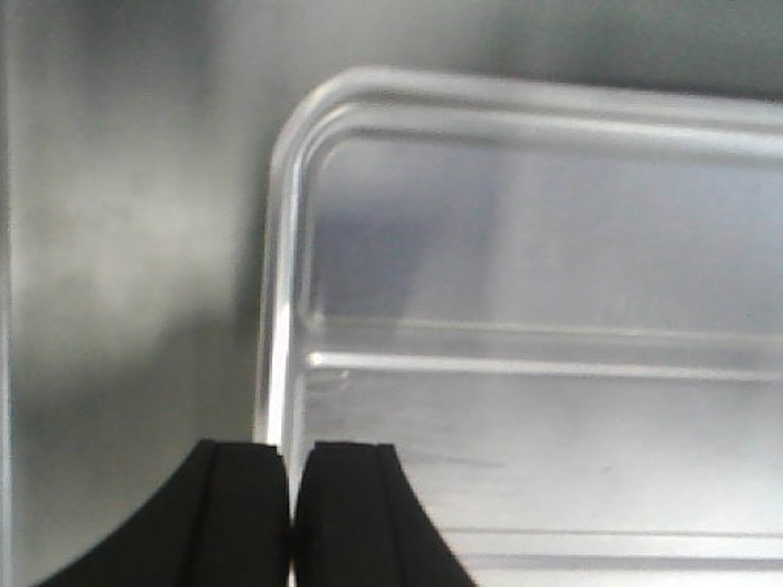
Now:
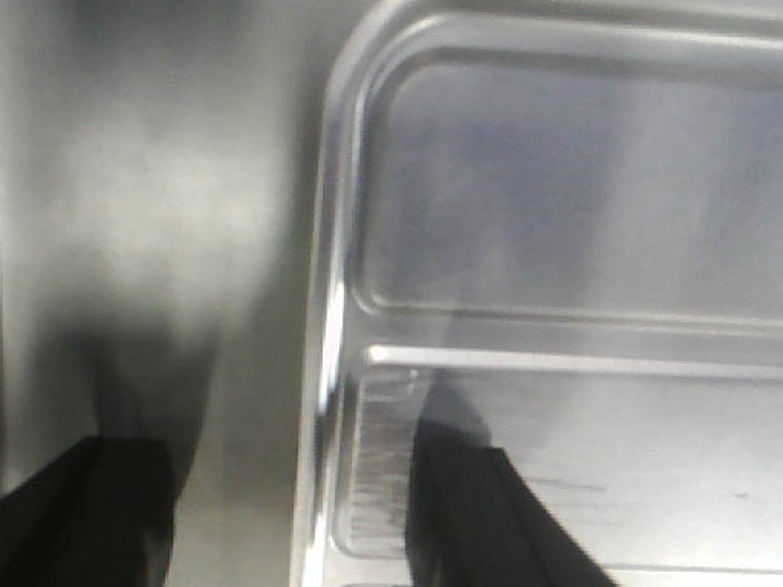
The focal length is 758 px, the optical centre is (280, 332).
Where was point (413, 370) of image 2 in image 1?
[345, 372]
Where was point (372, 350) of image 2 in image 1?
[312, 357]
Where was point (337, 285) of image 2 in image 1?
[283, 305]
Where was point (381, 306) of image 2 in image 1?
[319, 321]
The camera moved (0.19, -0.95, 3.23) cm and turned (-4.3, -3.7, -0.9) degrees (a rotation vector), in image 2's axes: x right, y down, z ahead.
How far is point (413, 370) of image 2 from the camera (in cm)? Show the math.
Match in image 1: (345, 372)
Lens distortion: small
Corrected for the turn = (345, 372) rotated by (4.3, 3.7, 0.9) degrees = (394, 317)
Parallax in y = 317 − 370 = -53 px
Pixels from centre = 317 − 332 = -15 px
Depth = (focal length × move down − pixels from centre × move ahead) ÷ parallax = (758 × (-0.95) − (-15) × 3.23) ÷ (-53) = (-720.1 − (-48.45)) ÷ (-53) = -671.65 ÷ (-53) = 12.7 cm
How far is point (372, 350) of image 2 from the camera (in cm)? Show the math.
Match in image 1: (312, 357)
Lens distortion: small
Corrected for the turn = (312, 357) rotated by (4.3, 3.7, 0.9) degrees = (361, 301)
Parallax in y = 301 − 350 = -49 px
Pixels from centre = 301 − 332 = -31 px
Depth = (focal length × move down − pixels from centre × move ahead) ÷ parallax = (758 × (-0.95) − (-31) × 3.23) ÷ (-49) = (-720.1 − (-100.13)) ÷ (-49) = -619.97 ÷ (-49) = 12.7 cm
